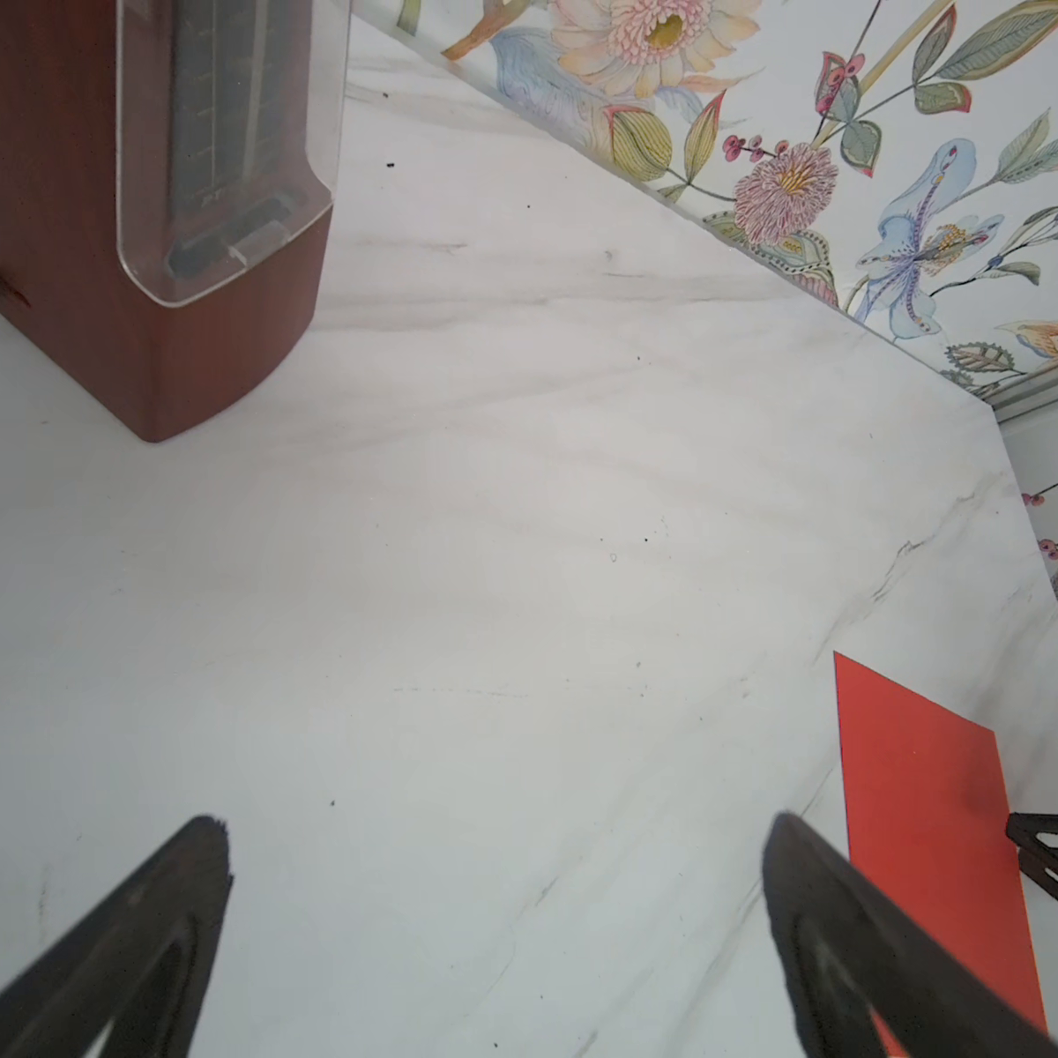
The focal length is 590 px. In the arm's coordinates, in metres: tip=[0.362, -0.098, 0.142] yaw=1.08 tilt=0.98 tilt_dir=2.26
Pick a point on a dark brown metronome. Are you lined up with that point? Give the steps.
Dark brown metronome: pixel (70, 231)
Going straight down, the gripper lands at: (294, 823)
Gap right in the picture ≈ -0.092 m
Gap up in the picture ≈ 0.139 m
Picture right, in the arm's axes = (cos(yaw), sin(yaw)) = (cos(1.08), sin(1.08)) = (0.471, 0.882)
Picture up, in the arm's axes = (-sin(yaw), cos(yaw)) = (-0.882, 0.471)
Move = gap right · picture right + gap up · picture up = -0.092 · (0.471, 0.882) + 0.139 · (-0.882, 0.471) = (-0.166, -0.016) m
New position = tip + move = (0.362, -0.098) + (-0.166, -0.016) = (0.196, -0.114) m
Length of the move = √((-0.166)² + (-0.016)²) = 0.167 m
Lined up (within 0.02 m)? 0.167 ≥ 0.02, so no
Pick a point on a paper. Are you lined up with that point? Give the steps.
Paper: pixel (917, 786)
Going straight down, the gripper lands at: (294, 823)
Gap right in the picture ≈ 0.401 m
Gap up in the picture ≈ 0.010 m
Picture right, in the arm's axes = (cos(yaw), sin(yaw)) = (cos(1.08), sin(1.08)) = (0.471, 0.882)
Picture up, in the arm's axes = (-sin(yaw), cos(yaw)) = (-0.882, 0.471)
Move = gap right · picture right + gap up · picture up = 0.401 · (0.471, 0.882) + 0.010 · (-0.882, 0.471) = (0.180, 0.358) m
New position = tip + move = (0.362, -0.098) + (0.180, 0.358) = (0.542, 0.260) m
Length of the move = √(0.180² + 0.358²) = 0.401 m
Lined up (within 0.02 m)? 0.401 ≥ 0.02, so no
